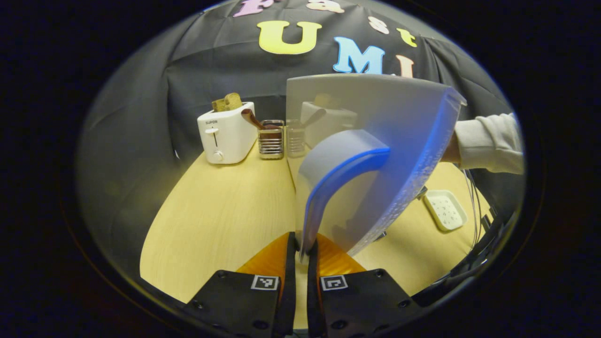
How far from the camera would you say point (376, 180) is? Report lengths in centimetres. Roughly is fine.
7 centimetres.
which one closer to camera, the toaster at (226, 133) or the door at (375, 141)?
The door.
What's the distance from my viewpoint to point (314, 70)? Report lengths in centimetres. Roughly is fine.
59 centimetres.
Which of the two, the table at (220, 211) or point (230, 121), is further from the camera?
Point (230, 121).
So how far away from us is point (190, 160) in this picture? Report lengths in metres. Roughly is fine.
0.72 metres.
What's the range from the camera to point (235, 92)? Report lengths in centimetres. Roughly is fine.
56 centimetres.
